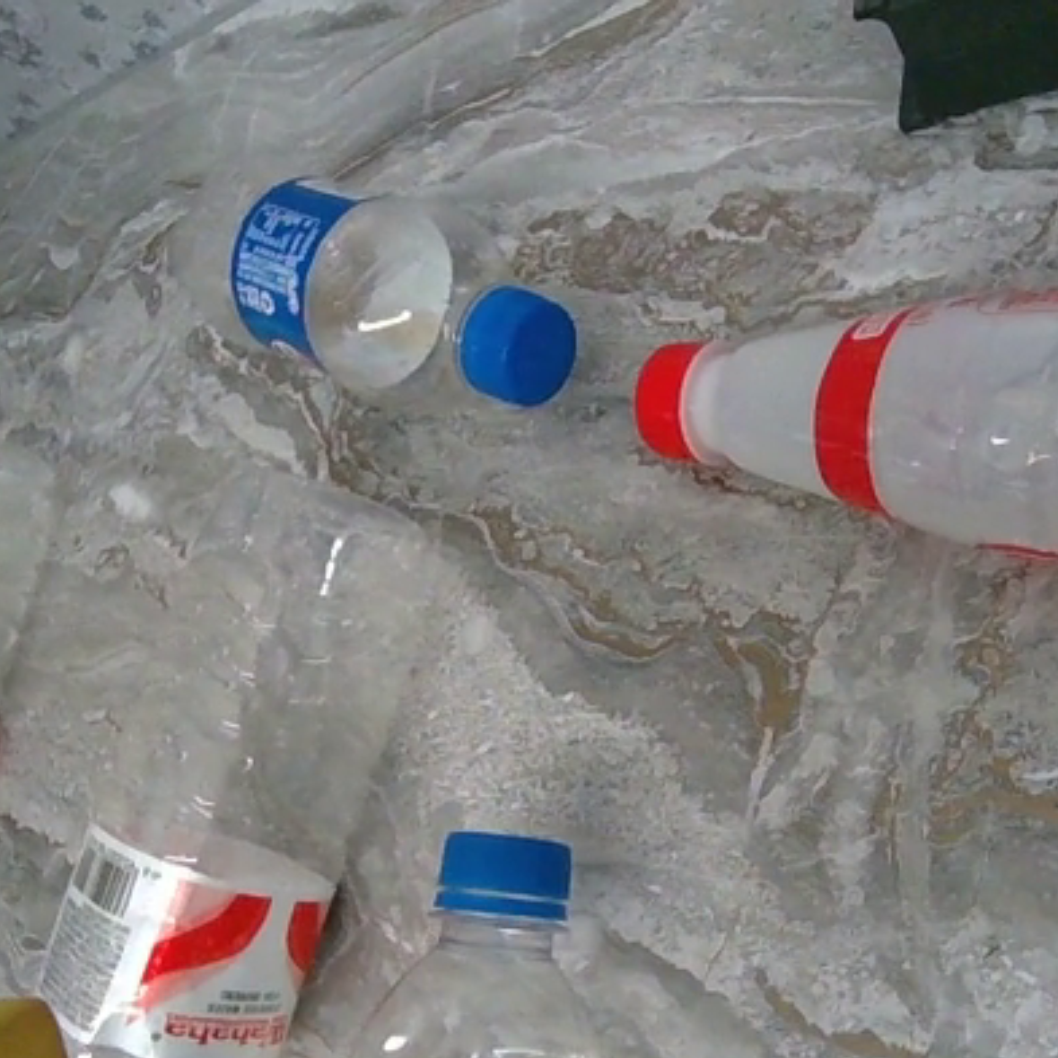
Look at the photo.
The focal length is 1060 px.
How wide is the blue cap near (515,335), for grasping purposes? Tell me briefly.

Maybe 3.2 centimeters.

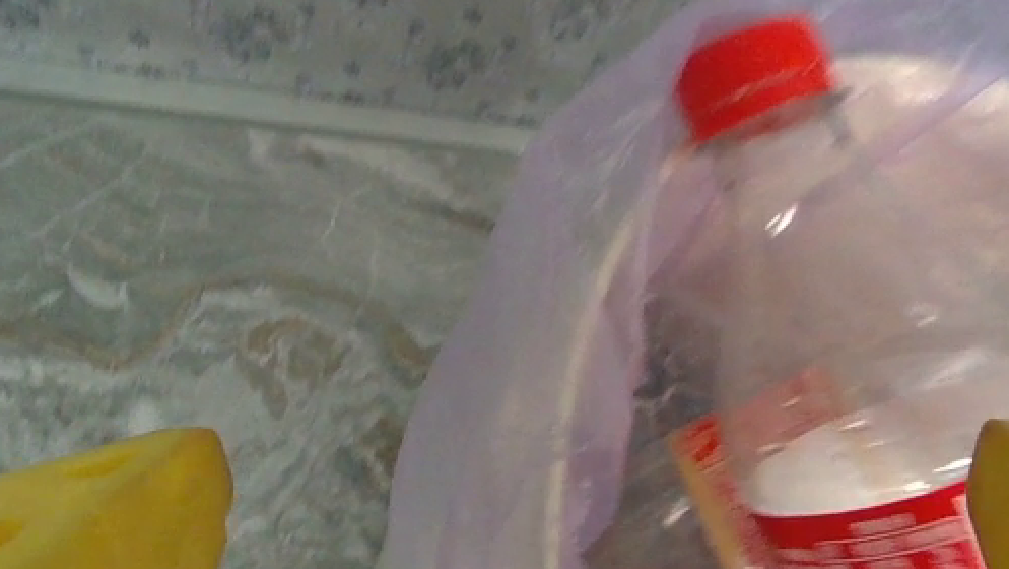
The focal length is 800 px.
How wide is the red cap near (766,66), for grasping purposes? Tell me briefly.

Maybe 1.6 centimeters.

